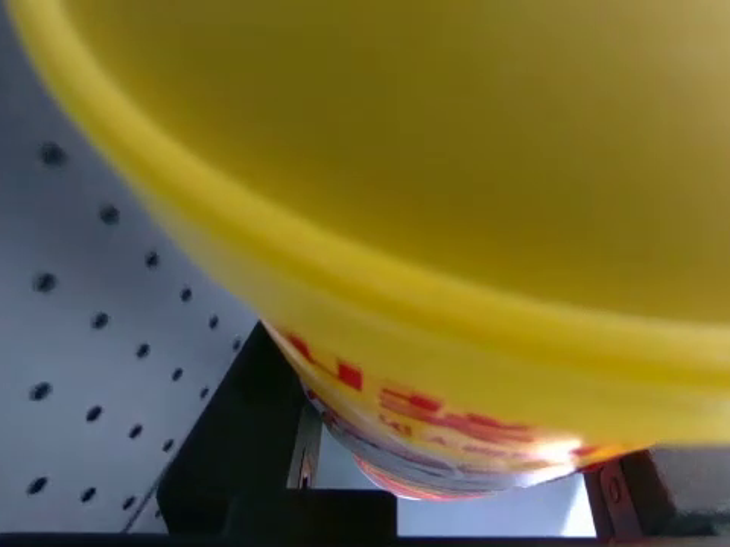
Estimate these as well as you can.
camera to pixel (174, 321) distance pls Answer: Roughly 7.3 in.
does pixel (119, 379) sit further than 3 in away from the lens Answer: yes
I want to know how far pixel (52, 242) is from the camera. Answer: Maybe 5.3 in.
Work out how far pixel (161, 307) is from the camera's viewpoint. Answer: The camera is 7.0 in from pixel (161, 307).
Distance, pixel (31, 453) to pixel (161, 307)? Answer: That's roughly 2.2 in.
Any idea how far pixel (174, 321) is from pixel (8, 280)? Answer: About 2.4 in.
Along the viewing direction, how far away is pixel (8, 280)? Answer: I'd say 5.0 in.
